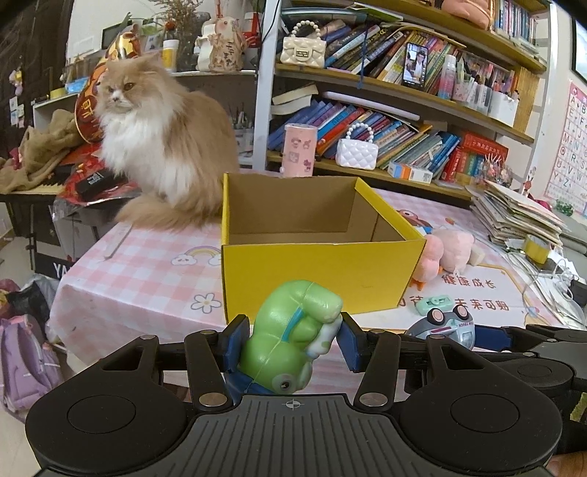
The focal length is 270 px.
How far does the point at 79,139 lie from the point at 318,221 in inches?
36.82

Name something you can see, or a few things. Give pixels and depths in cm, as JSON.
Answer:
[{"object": "open yellow cardboard box", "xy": [316, 272], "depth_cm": 29.6}, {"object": "bookshelf", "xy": [404, 95], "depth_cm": 70.3}, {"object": "fluffy orange-and-white cat", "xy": [161, 143], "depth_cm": 41.9}]

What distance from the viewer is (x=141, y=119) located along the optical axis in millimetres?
377

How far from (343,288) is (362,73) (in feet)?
2.135

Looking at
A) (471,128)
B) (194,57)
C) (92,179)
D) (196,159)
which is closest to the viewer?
(196,159)

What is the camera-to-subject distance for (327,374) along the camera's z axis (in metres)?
0.333

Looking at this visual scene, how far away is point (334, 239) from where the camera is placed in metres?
0.504

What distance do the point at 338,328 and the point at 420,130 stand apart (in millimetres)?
870

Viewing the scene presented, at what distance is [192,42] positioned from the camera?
65.9 cm

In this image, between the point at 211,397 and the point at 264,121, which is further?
the point at 264,121

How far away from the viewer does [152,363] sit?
0.241 ft

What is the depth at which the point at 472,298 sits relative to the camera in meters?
0.407

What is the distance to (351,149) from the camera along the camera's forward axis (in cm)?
76.0

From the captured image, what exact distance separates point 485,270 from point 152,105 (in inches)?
28.88

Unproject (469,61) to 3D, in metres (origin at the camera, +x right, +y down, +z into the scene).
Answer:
(0.539, -0.590, 0.554)

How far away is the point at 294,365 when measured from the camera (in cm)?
11.4

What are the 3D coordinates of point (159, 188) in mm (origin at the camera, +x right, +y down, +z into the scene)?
(-248, -119, 449)

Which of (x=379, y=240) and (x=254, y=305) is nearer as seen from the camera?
(x=254, y=305)
